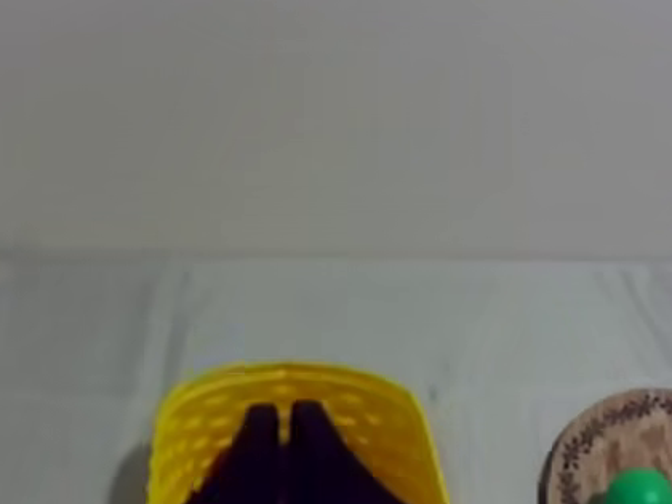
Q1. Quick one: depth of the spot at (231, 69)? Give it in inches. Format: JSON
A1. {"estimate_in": 24.9}

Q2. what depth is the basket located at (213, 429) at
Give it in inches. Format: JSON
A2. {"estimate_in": 17.8}

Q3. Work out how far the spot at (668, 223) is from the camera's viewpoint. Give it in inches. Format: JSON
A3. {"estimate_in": 31.3}

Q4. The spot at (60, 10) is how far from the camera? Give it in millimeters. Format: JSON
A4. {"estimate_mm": 572}

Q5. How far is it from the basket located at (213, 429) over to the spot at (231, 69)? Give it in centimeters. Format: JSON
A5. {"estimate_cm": 37.8}

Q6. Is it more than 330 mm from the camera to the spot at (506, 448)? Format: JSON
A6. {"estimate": true}

